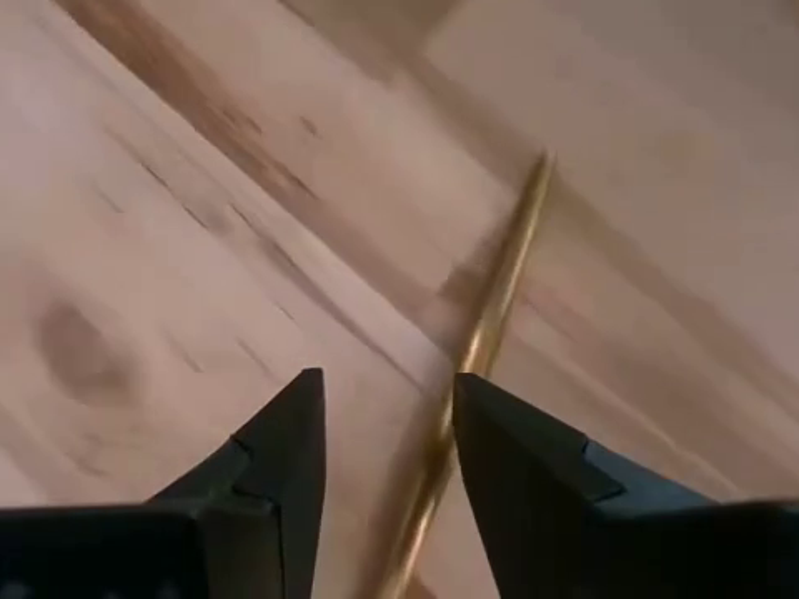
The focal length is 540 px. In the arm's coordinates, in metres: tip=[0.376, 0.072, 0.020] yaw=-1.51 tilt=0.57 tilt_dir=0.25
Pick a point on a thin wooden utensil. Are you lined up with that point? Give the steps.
Thin wooden utensil: at (483, 335)
Going straight down, the gripper lands at: (407, 393)
Error right in the image ≈ 0.019 m
Error up in the image ≈ 0.015 m
Image right, in the arm's axes = (cos(yaw), sin(yaw)) = (cos(-1.51), sin(-1.51)) = (0.061, -0.998)
Image up, in the arm's axes = (-sin(yaw), cos(yaw)) = (0.998, 0.061)
Move = error right × image right + error up × image up = 0.019 × (0.061, -0.998) + 0.015 × (0.998, 0.061) = (0.016, -0.018) m
Goal = tip + move = (0.376, 0.072) + (0.016, -0.018) = (0.392, 0.054) m
Distance to move = √(0.016² + (-0.018)²) = 0.024 m
Lined up (within 0.02 m)? 0.024 ≥ 0.02, so no
